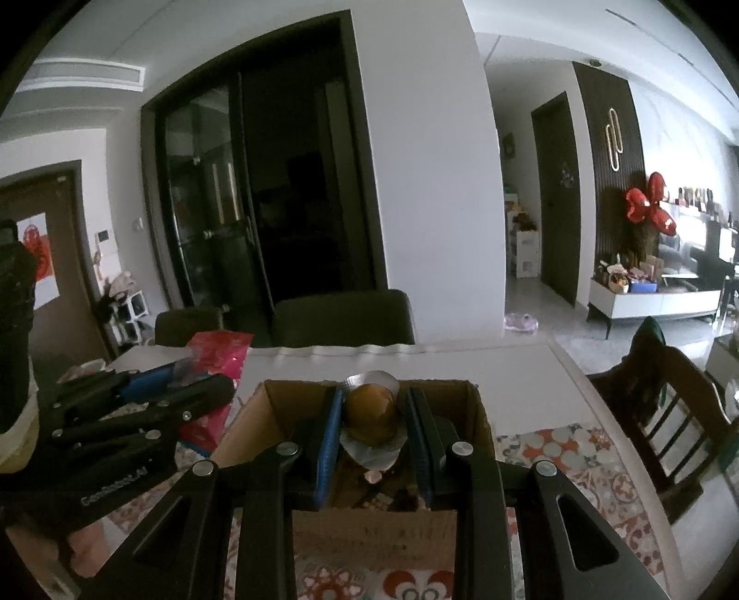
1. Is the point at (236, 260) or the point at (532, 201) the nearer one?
The point at (236, 260).
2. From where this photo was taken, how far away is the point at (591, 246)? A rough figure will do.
1.9 metres.
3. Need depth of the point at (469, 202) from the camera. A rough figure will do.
1.2 metres.
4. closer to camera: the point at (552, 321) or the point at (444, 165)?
The point at (444, 165).
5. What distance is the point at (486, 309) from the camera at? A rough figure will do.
1.4 metres.
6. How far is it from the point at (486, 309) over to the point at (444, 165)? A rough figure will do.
0.7 metres.
